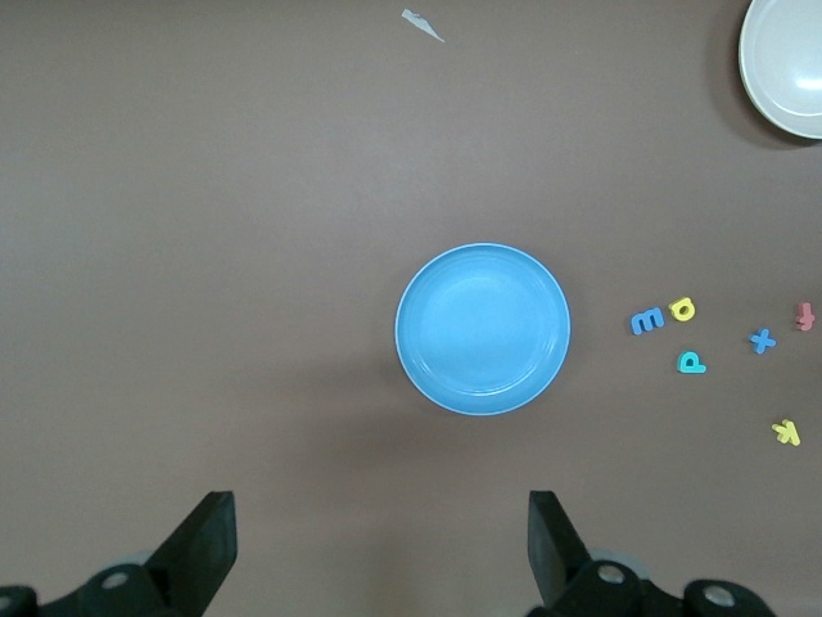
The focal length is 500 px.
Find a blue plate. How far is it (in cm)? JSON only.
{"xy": [483, 320], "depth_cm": 57.7}
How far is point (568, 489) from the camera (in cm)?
61.1
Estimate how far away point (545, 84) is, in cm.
54.8
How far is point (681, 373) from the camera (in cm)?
59.3
